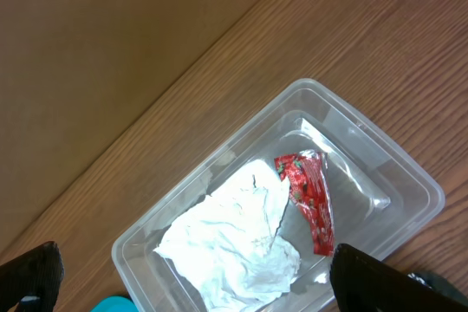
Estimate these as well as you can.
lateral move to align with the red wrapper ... Right 139 mm.
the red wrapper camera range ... 369 mm.
